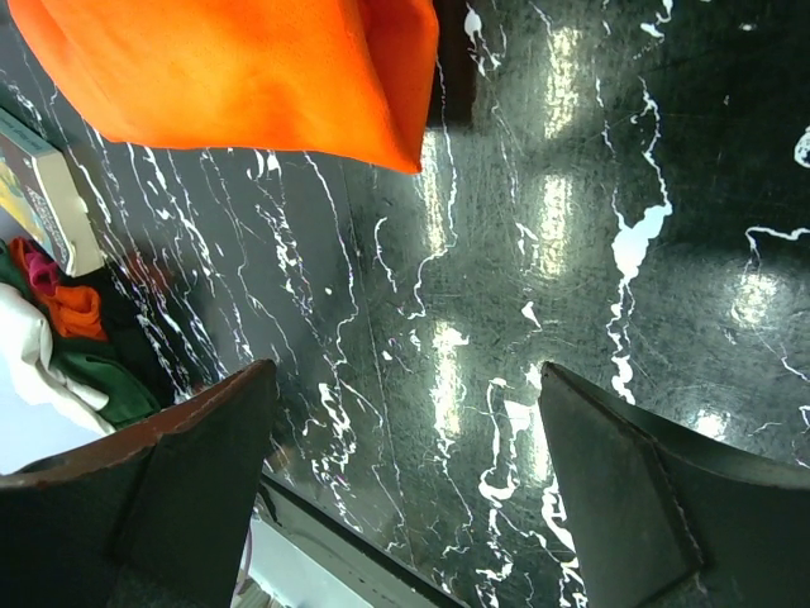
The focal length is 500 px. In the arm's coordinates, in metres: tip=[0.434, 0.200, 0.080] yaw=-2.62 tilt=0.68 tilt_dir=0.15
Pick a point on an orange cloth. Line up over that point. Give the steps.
Orange cloth: at (330, 76)
Spot straight below the gripper: (512, 273)
Error right in the picture ~ -0.050 m
Error up in the picture ~ 0.073 m
Picture right, in the arm's axes = (cos(yaw), sin(yaw)) = (cos(-2.62), sin(-2.62)) = (-0.867, -0.498)
Picture up, in the arm's axes = (-sin(yaw), cos(yaw)) = (0.498, -0.867)
Move = error right * picture right + error up * picture up = -0.050 * (-0.867, -0.498) + 0.073 * (0.498, -0.867) = (0.080, -0.038) m
Goal = tip + move = (0.434, 0.200) + (0.080, -0.038) = (0.514, 0.162) m
Length of the move = sqrt(0.080**2 + (-0.038)**2) = 0.089 m
Lined up before moving (within 0.02 m)? 0.089 >= 0.02, so no
